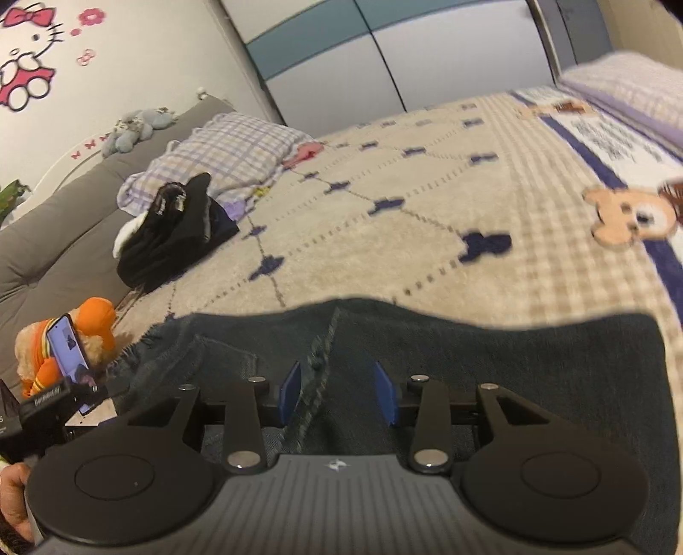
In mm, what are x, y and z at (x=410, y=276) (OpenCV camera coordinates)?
(77, -15, 323)

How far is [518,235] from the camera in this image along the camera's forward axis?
0.967 feet

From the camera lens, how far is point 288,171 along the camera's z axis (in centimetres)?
103.7

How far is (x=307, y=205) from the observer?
2.129 feet

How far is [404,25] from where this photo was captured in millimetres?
1191

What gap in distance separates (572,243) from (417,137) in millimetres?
641

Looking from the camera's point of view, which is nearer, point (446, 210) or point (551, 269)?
point (551, 269)

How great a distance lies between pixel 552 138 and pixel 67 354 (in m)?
0.951

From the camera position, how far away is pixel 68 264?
0.623m

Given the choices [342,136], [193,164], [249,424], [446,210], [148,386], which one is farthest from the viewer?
[342,136]

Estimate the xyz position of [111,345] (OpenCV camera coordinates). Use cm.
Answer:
(-40.2, 9.8, 45.7)

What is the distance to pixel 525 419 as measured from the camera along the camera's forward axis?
0.068 m

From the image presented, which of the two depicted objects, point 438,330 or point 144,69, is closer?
point 438,330

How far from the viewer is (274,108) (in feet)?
5.892

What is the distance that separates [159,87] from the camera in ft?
3.639

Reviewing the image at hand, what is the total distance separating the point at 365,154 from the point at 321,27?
4.039 ft

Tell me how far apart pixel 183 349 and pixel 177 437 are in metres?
0.292

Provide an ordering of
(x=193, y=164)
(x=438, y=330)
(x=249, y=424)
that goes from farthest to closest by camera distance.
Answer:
(x=193, y=164), (x=438, y=330), (x=249, y=424)

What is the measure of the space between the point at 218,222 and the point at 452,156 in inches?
21.66

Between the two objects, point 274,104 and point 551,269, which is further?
point 274,104

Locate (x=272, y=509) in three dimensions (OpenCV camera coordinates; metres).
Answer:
(-0.011, 0.037, 0.043)

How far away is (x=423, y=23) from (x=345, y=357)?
174.1 centimetres

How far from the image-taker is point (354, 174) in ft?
2.292
